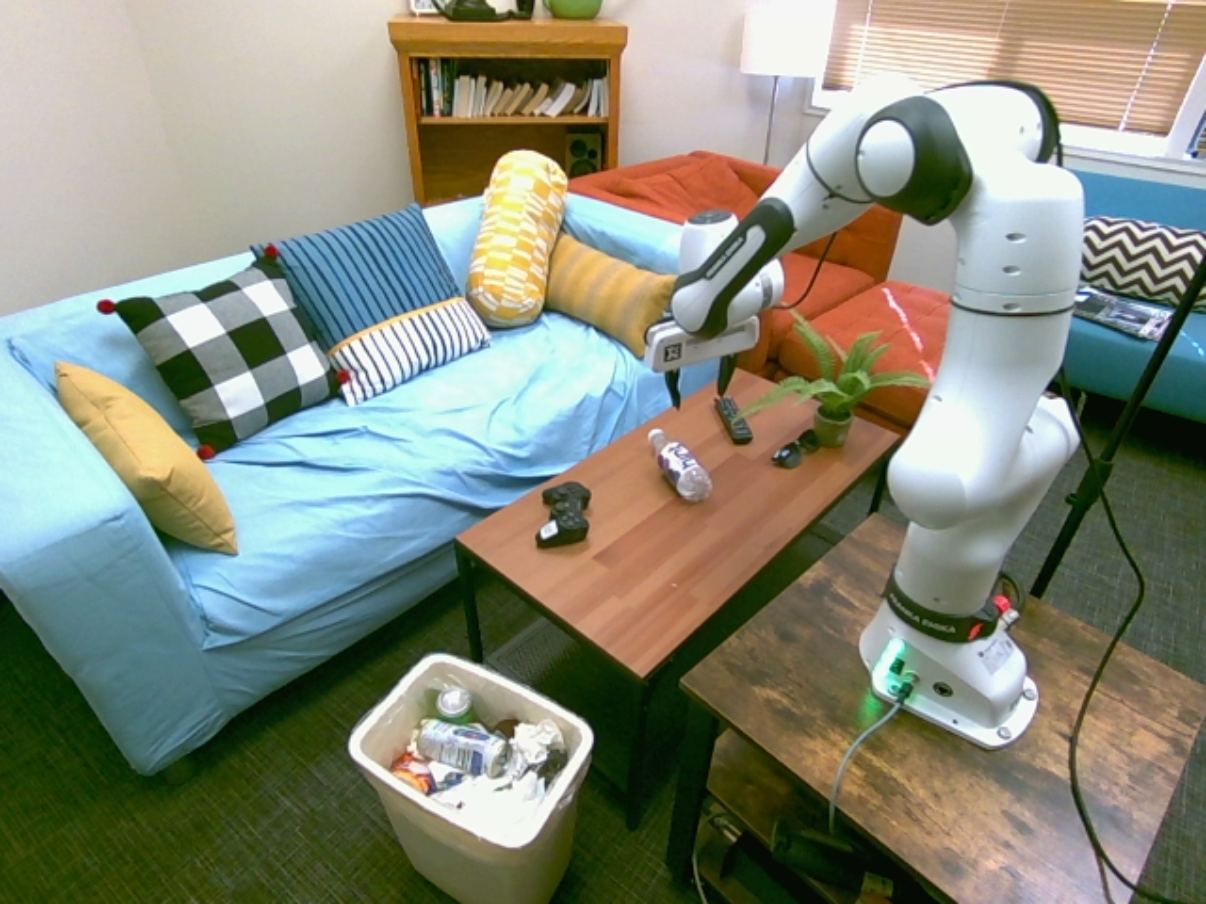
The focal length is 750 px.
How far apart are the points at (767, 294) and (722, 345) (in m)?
0.194
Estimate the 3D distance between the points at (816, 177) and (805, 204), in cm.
3.3
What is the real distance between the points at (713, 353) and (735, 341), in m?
0.043
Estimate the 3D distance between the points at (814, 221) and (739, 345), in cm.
39.8
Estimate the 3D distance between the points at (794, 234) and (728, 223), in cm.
20.7
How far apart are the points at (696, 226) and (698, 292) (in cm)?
13.3
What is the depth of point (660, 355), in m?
1.211
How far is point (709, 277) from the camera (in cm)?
98.6
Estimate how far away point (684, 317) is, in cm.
103.9
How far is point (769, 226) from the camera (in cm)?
88.9
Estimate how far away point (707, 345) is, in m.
1.236
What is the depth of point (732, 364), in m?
1.293
